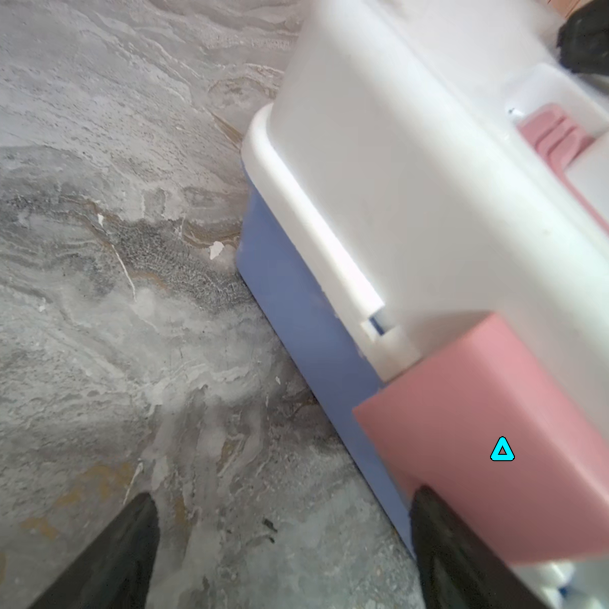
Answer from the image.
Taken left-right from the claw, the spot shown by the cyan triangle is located 2.0 inches right.
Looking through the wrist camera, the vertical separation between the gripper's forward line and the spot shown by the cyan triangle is 1.1 inches up.
